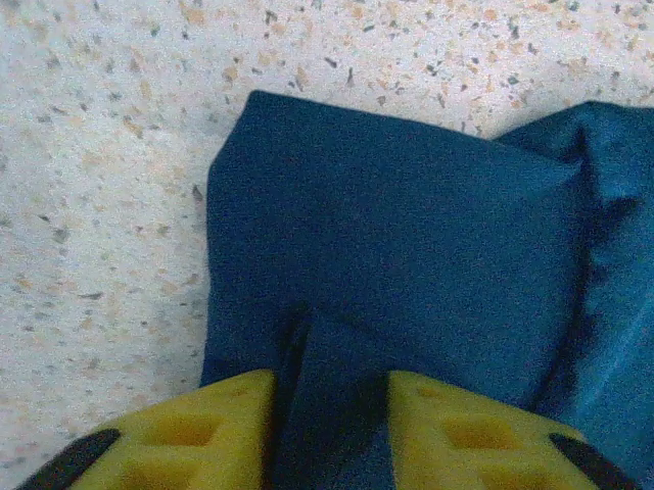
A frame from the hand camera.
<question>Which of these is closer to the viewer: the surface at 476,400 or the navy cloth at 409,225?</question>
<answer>The surface at 476,400.</answer>
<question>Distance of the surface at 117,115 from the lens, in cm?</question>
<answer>Roughly 9.6 centimeters.</answer>
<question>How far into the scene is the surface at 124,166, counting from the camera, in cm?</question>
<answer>Roughly 9.7 centimeters.</answer>
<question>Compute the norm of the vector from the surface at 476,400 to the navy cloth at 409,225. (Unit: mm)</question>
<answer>Roughly 44 millimeters.</answer>
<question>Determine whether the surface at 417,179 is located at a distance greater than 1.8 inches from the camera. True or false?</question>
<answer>True.</answer>
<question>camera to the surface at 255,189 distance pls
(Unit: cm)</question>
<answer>Roughly 9.5 centimeters.</answer>
